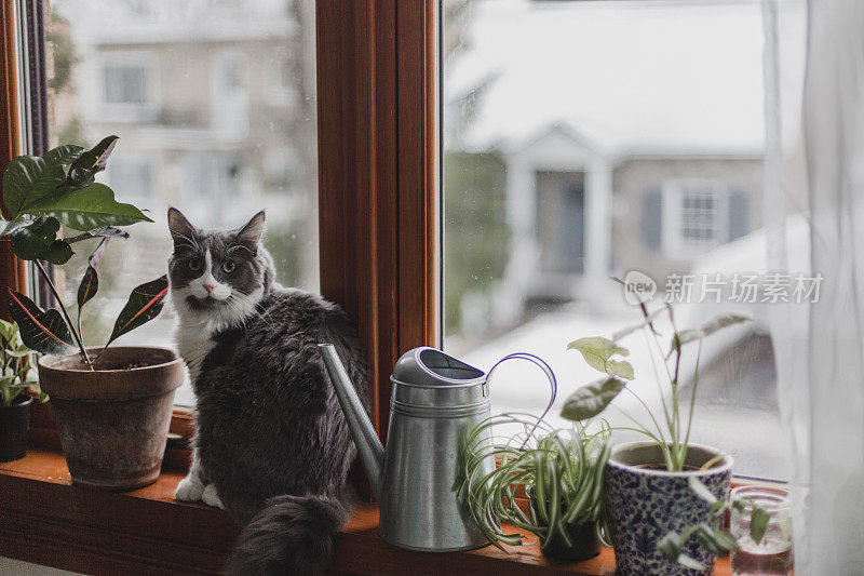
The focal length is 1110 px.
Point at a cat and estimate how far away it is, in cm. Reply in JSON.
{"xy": [262, 399], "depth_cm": 136.0}
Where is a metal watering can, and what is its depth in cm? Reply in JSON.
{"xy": [422, 445], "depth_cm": 126.6}
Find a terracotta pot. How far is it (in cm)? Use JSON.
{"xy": [113, 413], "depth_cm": 145.5}
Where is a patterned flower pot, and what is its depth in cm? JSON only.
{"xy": [659, 506], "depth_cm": 115.8}
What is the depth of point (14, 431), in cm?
161.3
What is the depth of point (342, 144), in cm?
143.5
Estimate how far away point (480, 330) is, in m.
1.419
